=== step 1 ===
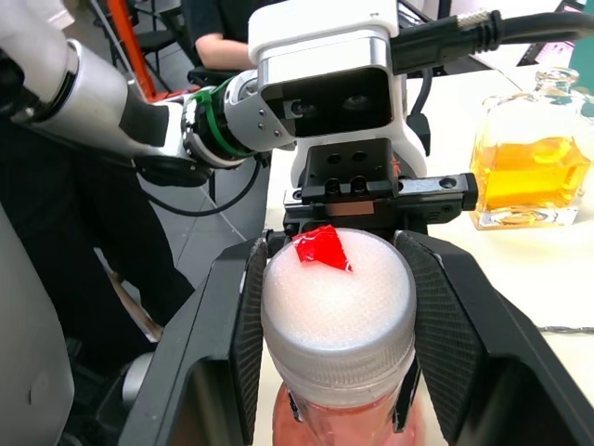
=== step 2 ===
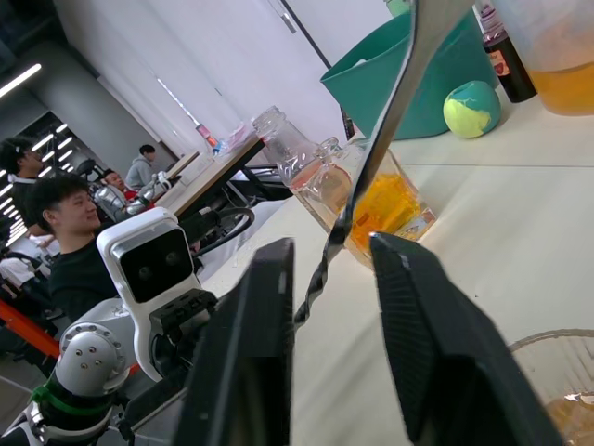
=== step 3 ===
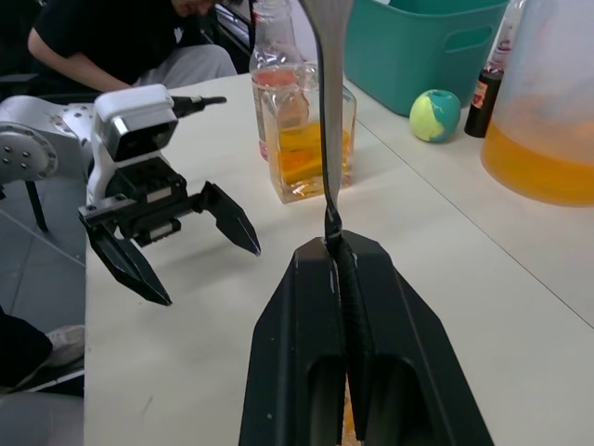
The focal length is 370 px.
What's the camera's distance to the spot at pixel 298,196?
41.6 cm
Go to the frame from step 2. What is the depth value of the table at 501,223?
32.4 cm
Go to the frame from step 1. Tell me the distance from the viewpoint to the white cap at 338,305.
8.1 cm
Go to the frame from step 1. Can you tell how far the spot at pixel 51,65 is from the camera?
22.2 cm
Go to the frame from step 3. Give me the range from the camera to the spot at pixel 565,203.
39.9 cm
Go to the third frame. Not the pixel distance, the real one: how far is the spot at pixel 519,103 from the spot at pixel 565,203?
12.1 cm
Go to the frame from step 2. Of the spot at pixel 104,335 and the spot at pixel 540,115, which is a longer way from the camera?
the spot at pixel 540,115
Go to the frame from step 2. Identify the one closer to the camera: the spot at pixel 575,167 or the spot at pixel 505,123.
the spot at pixel 575,167
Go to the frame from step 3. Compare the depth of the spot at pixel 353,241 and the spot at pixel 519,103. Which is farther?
the spot at pixel 519,103
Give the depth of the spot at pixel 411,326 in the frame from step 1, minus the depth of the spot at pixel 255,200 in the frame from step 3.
-34.2 cm
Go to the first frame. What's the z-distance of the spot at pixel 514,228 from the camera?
34.5 cm
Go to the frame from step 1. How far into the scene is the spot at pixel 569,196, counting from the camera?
31.7 cm
